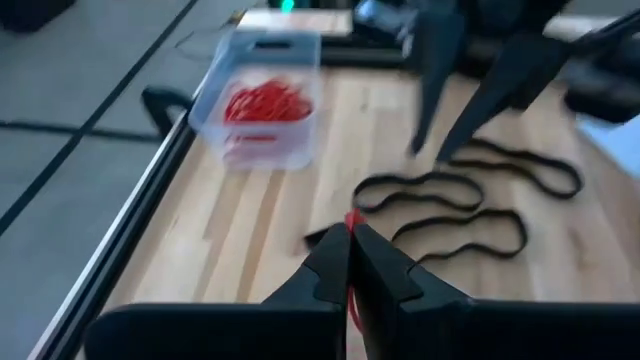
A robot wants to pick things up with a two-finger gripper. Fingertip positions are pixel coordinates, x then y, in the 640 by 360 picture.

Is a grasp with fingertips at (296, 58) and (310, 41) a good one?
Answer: Yes

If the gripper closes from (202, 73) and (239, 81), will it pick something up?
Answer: Yes

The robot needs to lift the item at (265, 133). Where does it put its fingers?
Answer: [[198, 80], [238, 81]]

